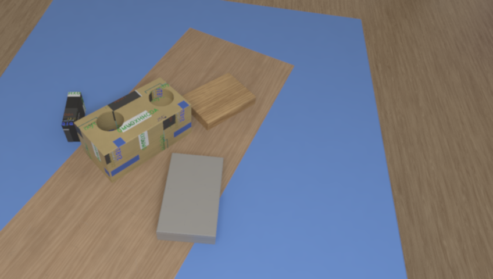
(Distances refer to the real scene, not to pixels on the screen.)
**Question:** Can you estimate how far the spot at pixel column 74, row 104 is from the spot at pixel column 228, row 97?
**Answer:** Around 8.4 inches.

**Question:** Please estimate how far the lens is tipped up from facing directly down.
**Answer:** Around 39°.

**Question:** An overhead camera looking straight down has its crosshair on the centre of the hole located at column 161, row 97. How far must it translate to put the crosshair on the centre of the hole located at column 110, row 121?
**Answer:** Around 2.9 inches.

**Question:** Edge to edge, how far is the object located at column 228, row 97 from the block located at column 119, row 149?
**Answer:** Around 0.8 inches.

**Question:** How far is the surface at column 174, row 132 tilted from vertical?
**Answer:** Around 0°.

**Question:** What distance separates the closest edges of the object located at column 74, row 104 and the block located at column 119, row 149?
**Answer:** Around 0.7 inches.

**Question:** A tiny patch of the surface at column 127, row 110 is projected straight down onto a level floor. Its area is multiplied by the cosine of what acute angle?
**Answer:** Around 0°.

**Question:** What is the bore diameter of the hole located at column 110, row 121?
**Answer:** Around 1.3 inches.

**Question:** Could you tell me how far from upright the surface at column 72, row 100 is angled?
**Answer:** Around 90°.

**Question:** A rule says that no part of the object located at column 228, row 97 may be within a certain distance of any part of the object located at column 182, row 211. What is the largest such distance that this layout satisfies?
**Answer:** Around 2.3 inches.

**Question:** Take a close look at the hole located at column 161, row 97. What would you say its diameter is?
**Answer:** Around 1.3 inches.

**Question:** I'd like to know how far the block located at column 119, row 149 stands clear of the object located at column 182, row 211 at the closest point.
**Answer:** Around 0.9 inches.

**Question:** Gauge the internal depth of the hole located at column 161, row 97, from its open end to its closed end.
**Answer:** Around 0.6 inches.

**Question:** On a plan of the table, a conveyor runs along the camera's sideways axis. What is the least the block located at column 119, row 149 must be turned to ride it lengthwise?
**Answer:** Around 45°.

